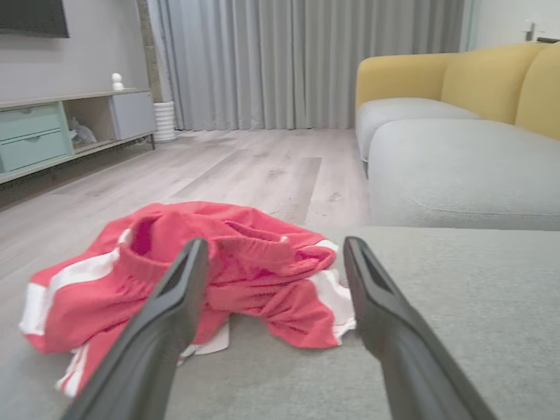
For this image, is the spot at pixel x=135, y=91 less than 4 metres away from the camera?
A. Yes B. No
A
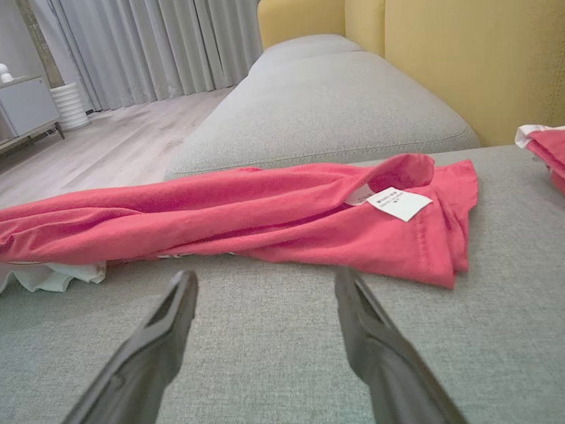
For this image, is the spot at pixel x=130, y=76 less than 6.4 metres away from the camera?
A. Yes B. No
A
